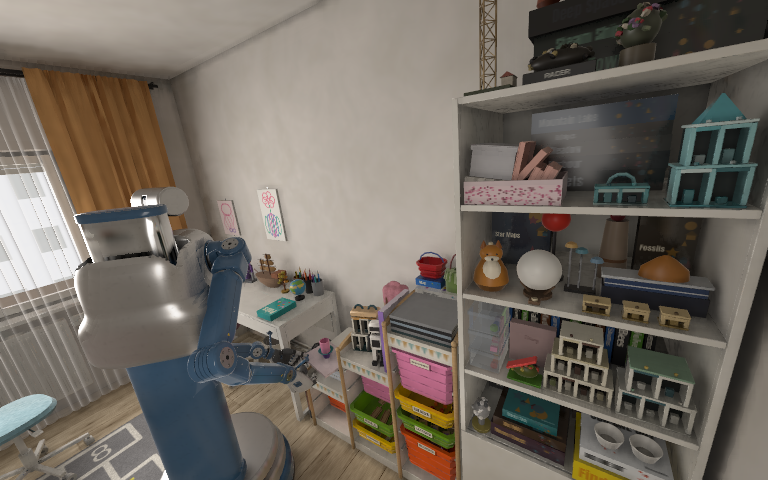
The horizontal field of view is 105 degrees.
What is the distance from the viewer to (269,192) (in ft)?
7.237

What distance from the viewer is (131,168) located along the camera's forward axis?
2.256 meters

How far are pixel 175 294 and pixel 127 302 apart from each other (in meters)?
0.137

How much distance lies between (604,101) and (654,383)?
2.905 feet

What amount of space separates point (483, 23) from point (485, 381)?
1.328m

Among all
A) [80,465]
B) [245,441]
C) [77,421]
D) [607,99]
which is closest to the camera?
[607,99]

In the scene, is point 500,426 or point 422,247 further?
point 422,247

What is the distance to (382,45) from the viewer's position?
55.91 inches

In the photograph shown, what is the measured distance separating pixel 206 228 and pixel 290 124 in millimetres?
1644

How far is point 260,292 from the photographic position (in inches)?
88.46

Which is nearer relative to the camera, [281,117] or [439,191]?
[439,191]

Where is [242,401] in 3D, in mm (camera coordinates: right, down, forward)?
(-1037, 1183, 2174)

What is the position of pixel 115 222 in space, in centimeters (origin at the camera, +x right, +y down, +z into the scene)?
(-87.2, -5.7, 96.4)

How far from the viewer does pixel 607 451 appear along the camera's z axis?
2.899ft

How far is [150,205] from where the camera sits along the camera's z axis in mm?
1029

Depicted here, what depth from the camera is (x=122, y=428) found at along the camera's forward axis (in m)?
2.038

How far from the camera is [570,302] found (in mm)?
847

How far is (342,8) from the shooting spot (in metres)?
1.480

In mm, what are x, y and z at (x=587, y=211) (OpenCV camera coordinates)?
(486, -68, 709)

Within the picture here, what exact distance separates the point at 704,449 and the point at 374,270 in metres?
1.457

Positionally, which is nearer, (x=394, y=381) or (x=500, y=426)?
(x=500, y=426)

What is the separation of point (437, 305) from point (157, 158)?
8.224ft

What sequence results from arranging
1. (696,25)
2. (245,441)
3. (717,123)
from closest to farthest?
1. (717,123)
2. (696,25)
3. (245,441)
